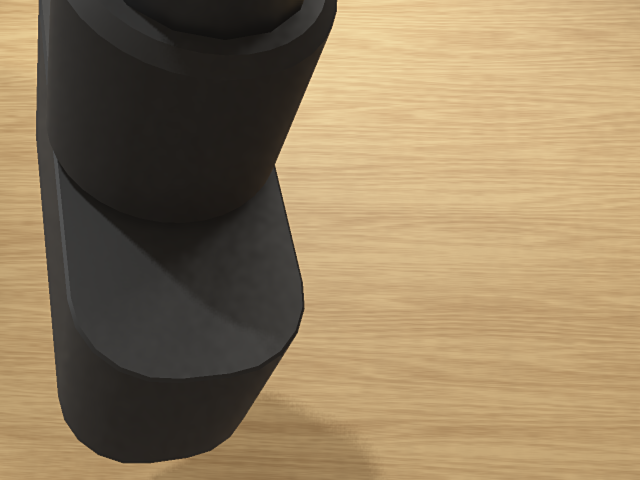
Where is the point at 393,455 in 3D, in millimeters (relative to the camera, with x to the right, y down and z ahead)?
(34, 99, 396)

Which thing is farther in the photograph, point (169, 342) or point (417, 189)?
point (417, 189)

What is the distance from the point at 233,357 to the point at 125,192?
0.135 ft

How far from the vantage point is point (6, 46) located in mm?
470

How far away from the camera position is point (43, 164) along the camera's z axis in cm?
22.9

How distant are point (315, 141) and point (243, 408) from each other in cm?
25.3

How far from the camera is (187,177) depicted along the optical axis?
173 mm

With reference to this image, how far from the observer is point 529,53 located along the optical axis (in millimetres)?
447

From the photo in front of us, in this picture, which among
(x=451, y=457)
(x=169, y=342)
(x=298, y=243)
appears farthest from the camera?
(x=298, y=243)

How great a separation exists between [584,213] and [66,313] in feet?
0.996

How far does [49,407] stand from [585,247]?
0.269 meters

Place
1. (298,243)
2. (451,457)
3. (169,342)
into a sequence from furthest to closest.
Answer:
(298,243)
(451,457)
(169,342)

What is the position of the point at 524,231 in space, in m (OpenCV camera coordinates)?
(0.100, -0.004, 0.421)

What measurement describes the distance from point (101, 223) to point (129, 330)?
2.6 cm

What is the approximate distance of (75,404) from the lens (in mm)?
202

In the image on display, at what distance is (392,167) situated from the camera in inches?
17.12

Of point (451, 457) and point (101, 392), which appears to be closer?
point (101, 392)

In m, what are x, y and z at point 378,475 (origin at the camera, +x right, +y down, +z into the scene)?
(0.027, 0.108, 0.394)

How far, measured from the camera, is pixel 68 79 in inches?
6.42

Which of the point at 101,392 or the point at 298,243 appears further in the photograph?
the point at 298,243

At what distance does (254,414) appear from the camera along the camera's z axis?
0.405 m

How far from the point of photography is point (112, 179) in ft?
0.580
